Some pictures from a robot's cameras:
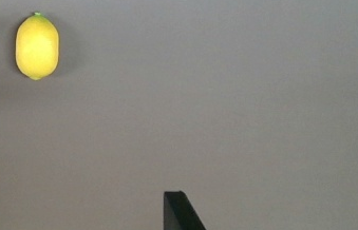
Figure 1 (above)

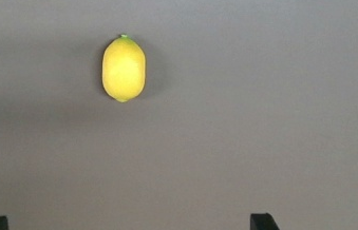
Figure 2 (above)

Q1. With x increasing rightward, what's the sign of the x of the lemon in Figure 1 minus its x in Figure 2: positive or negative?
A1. negative

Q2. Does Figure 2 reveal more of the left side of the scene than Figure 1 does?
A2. yes

